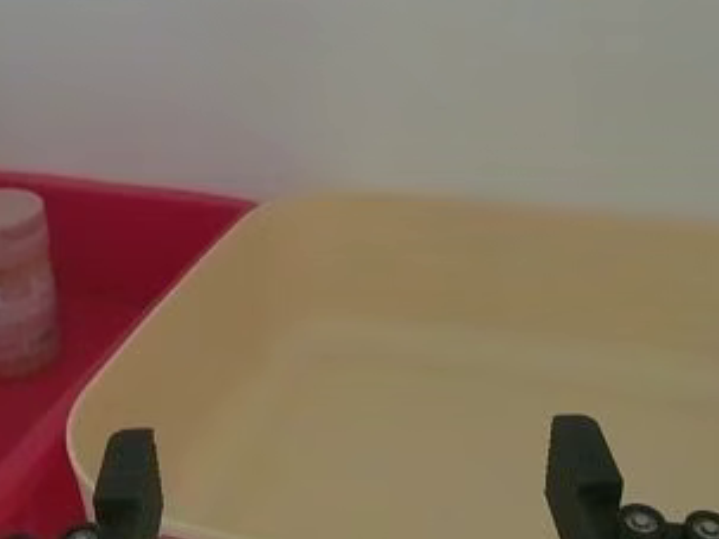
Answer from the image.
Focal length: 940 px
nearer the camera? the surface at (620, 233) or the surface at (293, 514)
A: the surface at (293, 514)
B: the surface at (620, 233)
A
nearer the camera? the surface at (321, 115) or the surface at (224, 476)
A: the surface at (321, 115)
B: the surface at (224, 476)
B
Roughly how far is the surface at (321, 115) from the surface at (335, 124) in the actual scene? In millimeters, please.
9 millimeters
